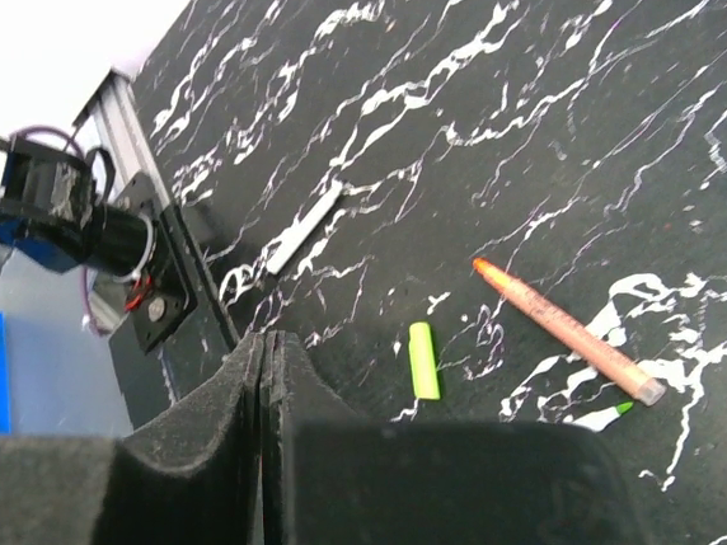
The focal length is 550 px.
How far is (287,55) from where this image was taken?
0.469 metres

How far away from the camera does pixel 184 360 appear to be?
1.388ft

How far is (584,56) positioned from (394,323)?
17.8 centimetres

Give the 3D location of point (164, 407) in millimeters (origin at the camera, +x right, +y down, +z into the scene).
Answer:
(-156, 106, 417)

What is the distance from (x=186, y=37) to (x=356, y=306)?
1.377 ft

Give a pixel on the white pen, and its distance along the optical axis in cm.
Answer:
(304, 226), 38.7 cm

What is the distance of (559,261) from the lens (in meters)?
0.285

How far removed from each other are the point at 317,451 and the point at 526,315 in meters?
0.266

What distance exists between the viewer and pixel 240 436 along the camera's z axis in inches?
3.00

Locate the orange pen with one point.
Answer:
[567,330]

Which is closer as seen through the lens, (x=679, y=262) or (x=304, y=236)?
(x=679, y=262)

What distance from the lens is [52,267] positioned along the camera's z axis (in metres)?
0.430

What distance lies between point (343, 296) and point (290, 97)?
192 millimetres

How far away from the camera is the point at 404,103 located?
14.80 inches

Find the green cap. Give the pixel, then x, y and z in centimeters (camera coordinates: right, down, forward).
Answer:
(421, 360), at (3.0, 4.7, 29.9)

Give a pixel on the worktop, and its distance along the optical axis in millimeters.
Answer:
(545,121), 314 millimeters

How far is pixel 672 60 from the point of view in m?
0.286

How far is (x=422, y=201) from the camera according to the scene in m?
0.342

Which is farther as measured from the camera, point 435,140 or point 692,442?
point 435,140

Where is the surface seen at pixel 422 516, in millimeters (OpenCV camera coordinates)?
(3, 14, 31)

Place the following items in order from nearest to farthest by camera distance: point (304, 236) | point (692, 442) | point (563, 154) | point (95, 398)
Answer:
1. point (692, 442)
2. point (563, 154)
3. point (304, 236)
4. point (95, 398)
